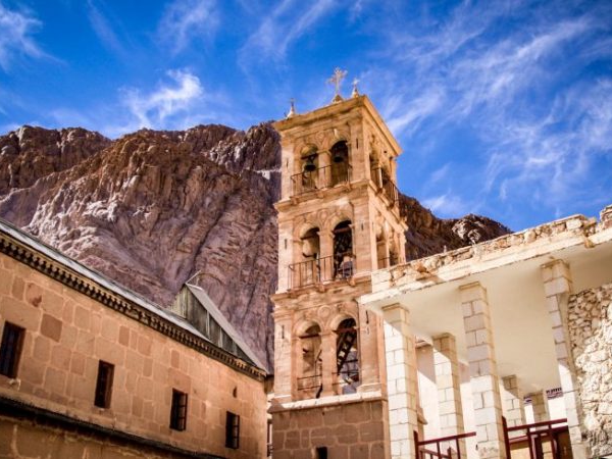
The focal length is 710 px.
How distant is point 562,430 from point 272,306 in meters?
34.1

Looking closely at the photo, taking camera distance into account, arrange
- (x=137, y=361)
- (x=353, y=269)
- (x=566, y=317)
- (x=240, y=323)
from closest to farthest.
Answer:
(x=566, y=317) → (x=137, y=361) → (x=353, y=269) → (x=240, y=323)

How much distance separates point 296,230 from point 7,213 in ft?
125

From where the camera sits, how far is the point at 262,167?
202 feet

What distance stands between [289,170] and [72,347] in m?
11.8

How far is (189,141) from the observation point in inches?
2649

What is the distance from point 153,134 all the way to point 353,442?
46300 millimetres

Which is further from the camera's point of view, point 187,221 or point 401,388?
point 187,221

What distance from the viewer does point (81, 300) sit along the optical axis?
17627 mm

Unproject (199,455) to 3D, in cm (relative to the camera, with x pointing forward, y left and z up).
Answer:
(1983, 298, -632)

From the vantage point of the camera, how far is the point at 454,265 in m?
15.4

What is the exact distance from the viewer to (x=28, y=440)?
47.8ft

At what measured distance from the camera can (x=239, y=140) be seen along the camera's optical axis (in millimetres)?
64795

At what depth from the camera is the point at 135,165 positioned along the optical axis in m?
54.4

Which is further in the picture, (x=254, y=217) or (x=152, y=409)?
(x=254, y=217)

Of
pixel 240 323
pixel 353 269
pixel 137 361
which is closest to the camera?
pixel 137 361

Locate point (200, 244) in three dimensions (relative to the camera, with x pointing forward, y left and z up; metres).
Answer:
(50.29, 7.48, -1.05)

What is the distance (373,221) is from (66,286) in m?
11.0

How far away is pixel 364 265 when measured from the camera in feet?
76.8

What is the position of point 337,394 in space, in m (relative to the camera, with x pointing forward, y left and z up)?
(22.39, -0.99, -5.23)

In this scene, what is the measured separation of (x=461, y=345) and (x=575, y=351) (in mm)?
5033

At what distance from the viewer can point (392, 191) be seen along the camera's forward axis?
88.8 feet
